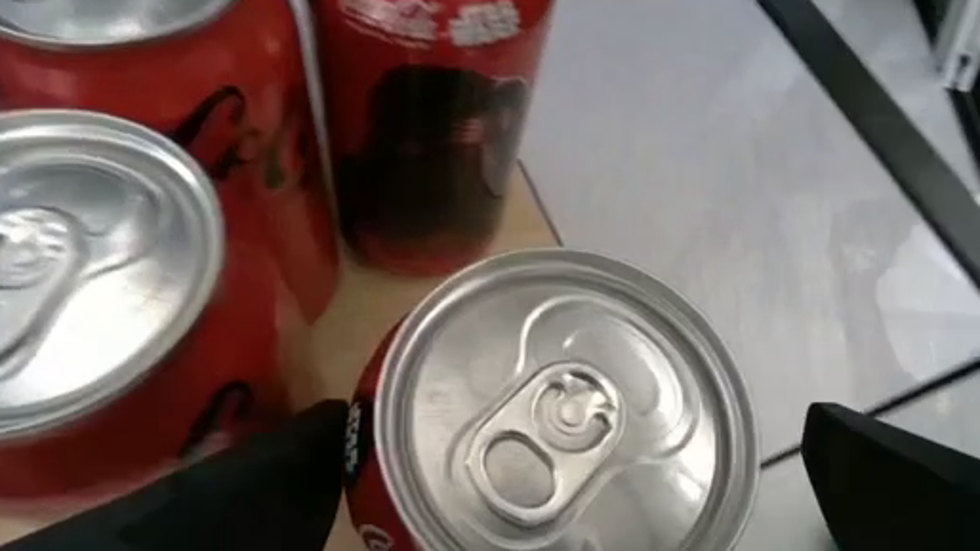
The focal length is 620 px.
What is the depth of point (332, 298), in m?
0.214
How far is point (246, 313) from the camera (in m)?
0.091
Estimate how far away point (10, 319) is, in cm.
8.0
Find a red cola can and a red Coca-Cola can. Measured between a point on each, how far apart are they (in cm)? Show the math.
Red cola can: pixel (551, 439), depth ≈ 9.2 cm
Red Coca-Cola can: pixel (94, 330), depth ≈ 8.0 cm
Gap across the image ≈ 6.3 cm
Depth gap = 9.2 − 8.0 = 1.2 cm
Total distance = √(gap across the image² + depth gap²) = √(6.3² + 1.2²) = 6.4 cm
